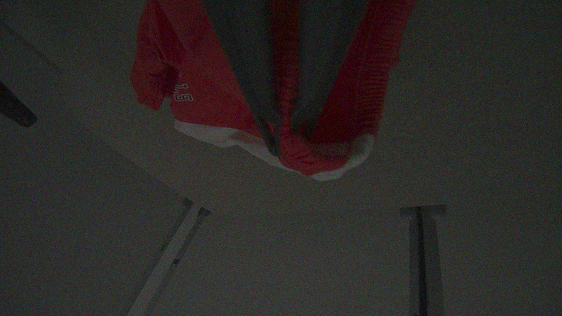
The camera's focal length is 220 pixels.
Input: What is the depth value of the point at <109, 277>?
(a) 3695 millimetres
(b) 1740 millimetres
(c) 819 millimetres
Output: (c) 819 millimetres
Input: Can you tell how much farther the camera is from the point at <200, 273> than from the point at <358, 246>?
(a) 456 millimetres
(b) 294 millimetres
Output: (b) 294 millimetres
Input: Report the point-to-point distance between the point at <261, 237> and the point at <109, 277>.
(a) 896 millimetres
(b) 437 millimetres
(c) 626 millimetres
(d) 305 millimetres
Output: (c) 626 millimetres
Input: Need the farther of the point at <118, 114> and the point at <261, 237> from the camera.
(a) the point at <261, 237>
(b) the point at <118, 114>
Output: (a) the point at <261, 237>
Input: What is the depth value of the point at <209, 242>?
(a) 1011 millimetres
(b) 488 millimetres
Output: (a) 1011 millimetres
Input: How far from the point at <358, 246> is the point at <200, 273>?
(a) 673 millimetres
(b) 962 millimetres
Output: (a) 673 millimetres
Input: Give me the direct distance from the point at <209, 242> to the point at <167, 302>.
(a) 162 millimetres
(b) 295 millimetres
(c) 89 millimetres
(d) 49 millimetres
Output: (b) 295 millimetres
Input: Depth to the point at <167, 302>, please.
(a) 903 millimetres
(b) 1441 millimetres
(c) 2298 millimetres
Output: (a) 903 millimetres
